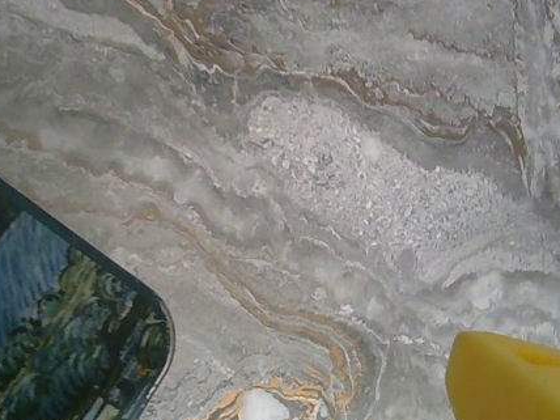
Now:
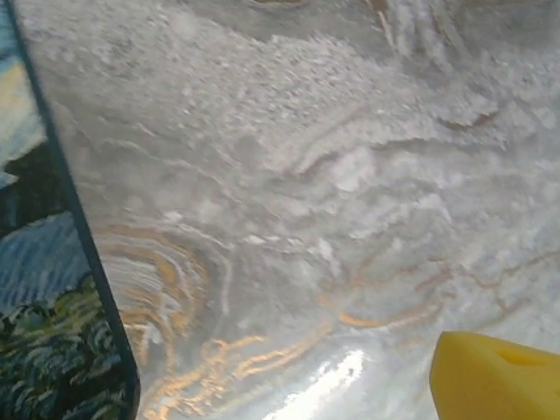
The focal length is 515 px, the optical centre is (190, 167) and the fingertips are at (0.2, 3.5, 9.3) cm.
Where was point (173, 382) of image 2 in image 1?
out of view
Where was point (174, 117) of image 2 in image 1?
[357, 225]
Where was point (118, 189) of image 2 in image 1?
[309, 279]
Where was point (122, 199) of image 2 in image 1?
[311, 289]
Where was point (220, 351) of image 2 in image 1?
out of view
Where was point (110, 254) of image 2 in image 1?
[296, 334]
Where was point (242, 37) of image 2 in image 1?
[413, 164]
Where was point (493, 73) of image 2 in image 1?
out of view
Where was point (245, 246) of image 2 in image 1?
[397, 344]
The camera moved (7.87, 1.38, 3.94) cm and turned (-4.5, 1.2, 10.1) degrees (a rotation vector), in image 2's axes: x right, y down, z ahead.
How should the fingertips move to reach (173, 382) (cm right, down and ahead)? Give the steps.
Match in image 1: out of view, so can't triangulate
Depth by eye ≈ 18.2 cm
Right of the camera = (x - centre x) * depth / focal length = (173 - 190) * 18.2 / 515 = -0.6 cm
Down from the camera = (y - centre y) * depth / focal length = (382 - 167) * 18.2 / 515 = 7.6 cm
From the fingertips = (right, down, depth) - fingertips = (-0.6, 7.6, 18.2) - (0.2, 3.5, 9.3) = (-0.8, 4.1, 8.9) cm
Is that point where the fingertips would close? no
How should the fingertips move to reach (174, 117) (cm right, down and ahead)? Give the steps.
Match in image 1: (357, 225)
Lens distortion: small
With the camera's turn undone = (357, 225) rotated by (4.5, -1.2, -10.1) degrees = (349, 155)
Parallax in x = 349 - 174 = 175 px
Pixels from centre = 349 - 190 = 159 px
Depth = (focal length * move right - pixels from centre * move ahead) / parallax = (515 * 7.87 - 159 * 3.94) / 175 = (4053.05 - 626.46) / 175 = 3426.59 / 175 = 19.6 cm
Right of the camera = (x - centre x) * depth / focal length = (174 - 190) * 19.6 / 515 = -0.6 cm
Down from the camera = (y - centre y) * depth / focal length = (117 - 167) * 19.6 / 515 = -1.9 cm
From the fingertips = (right, down, depth) - fingertips = (-0.6, -1.9, 19.6) - (0.2, 3.5, 9.3) = (-0.8, -5.4, 10.3) cm
Is that point where the fingertips would close? no
